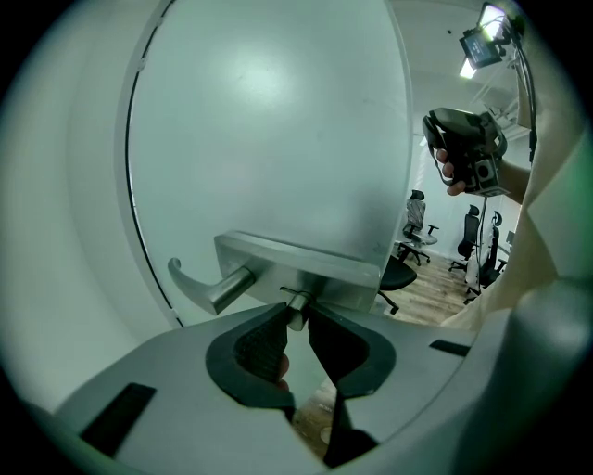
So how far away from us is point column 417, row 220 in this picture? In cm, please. Around 204.5 centimeters.
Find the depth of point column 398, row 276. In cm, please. 100.7 centimeters, roughly.
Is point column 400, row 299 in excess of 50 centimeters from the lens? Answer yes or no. Yes.
